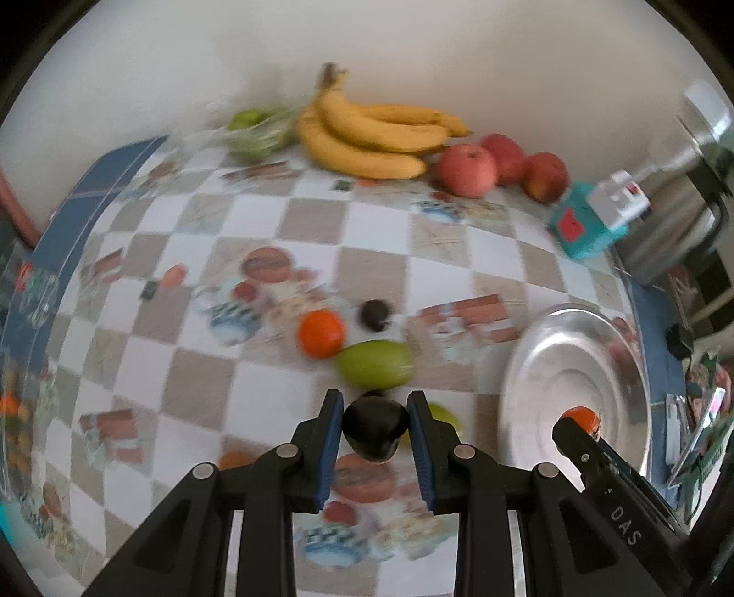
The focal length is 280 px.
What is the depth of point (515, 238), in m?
0.298
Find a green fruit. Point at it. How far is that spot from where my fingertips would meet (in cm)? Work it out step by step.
Where the fingertips would meet: at (371, 397), depth ~ 13.1 cm
Green fruit: at (373, 363), depth ~ 19.3 cm
Forward = object depth - fingertip depth = 19.3 - 13.1 = 6.2 cm
Right of the fingertips ~ 0.1 cm
Down from the fingertips ~ -0.7 cm
Distance = sqrt(forward**2 + right**2 + down**2) = sqrt(6.2**2 + 0.1**2 + (-0.7)**2) = 6.2 cm
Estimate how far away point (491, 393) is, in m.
0.224
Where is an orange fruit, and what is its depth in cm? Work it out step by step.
Pixel: (322, 332)
Edges: (316, 310), (328, 357)
Span in the image = sqrt((328 - 316)**2 + (357 - 310)**2) = 49 px
Real span ~ 3.6 cm
Depth = focal length * real span / span in the image = 280 * 3.6 / 49 = 20.6 cm
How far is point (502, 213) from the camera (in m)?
0.315
